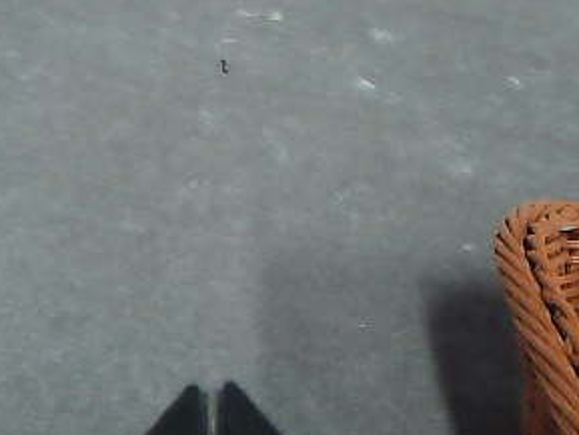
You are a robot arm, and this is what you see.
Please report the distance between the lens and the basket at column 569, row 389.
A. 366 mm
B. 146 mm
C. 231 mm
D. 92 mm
C.
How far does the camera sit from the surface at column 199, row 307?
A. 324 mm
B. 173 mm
A.
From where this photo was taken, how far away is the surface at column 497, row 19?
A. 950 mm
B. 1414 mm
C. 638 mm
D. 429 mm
C.
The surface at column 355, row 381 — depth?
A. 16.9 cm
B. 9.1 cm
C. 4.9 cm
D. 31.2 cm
D.
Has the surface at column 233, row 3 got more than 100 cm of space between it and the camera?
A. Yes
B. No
B.
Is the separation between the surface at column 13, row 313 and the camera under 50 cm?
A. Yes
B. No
A.
